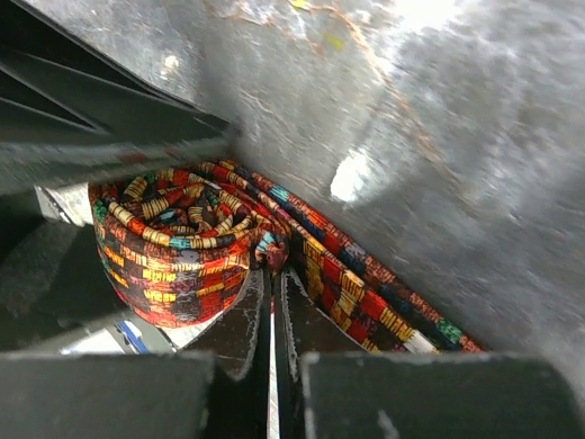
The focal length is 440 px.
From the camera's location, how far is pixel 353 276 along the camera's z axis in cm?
12.3

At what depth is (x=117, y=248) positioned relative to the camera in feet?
0.421

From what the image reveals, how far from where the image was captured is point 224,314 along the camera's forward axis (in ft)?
0.323

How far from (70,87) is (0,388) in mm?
110

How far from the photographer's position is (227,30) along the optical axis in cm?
11.9

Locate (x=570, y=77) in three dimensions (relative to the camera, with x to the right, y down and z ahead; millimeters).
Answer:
(45, -23, 72)

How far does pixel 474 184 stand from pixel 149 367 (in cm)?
7.9

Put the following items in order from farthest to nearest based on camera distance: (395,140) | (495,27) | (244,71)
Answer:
(244,71) → (395,140) → (495,27)

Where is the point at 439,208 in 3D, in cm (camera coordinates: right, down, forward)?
(3.4, -0.2, 10.1)

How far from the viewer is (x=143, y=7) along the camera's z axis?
13.9 cm

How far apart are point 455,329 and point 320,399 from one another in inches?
3.58

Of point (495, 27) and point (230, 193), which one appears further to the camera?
point (230, 193)

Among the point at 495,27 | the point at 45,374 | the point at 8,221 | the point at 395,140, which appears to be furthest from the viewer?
the point at 8,221

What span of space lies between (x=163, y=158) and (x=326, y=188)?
4.6cm

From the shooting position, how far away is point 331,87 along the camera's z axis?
10.5 cm

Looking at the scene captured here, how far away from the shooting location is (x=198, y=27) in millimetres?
126

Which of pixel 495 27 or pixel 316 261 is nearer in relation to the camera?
pixel 495 27

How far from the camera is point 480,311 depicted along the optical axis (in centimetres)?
10.8

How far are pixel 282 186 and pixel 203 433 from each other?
105mm

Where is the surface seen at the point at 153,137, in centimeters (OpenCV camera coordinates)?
(-3.8, -2.2, 11.8)

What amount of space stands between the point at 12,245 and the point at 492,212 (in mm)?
175

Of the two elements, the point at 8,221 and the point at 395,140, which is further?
the point at 8,221

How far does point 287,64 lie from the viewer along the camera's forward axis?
0.111 metres
